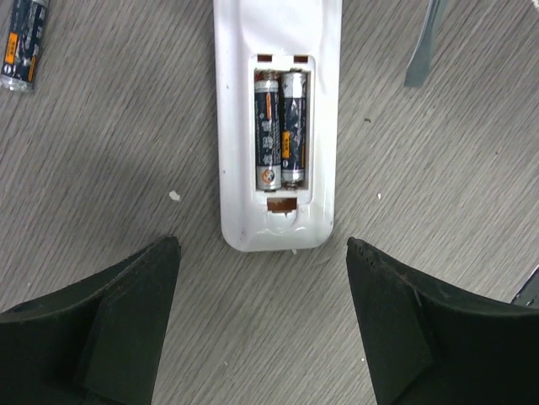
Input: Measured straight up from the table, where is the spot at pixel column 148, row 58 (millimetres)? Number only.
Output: 0
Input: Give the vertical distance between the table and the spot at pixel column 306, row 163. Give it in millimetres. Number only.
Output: 15
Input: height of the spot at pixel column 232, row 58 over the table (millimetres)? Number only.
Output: 16
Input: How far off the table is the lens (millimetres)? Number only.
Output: 149
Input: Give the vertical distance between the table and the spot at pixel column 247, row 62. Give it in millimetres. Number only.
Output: 18
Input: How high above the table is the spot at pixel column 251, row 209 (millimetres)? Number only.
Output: 17
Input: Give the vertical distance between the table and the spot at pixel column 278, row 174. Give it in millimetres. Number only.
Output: 16
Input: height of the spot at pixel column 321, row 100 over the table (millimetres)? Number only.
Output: 16
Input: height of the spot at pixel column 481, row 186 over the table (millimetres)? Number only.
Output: 0
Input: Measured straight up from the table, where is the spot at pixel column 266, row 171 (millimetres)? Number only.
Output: 17
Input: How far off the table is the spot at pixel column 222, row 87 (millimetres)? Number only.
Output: 15
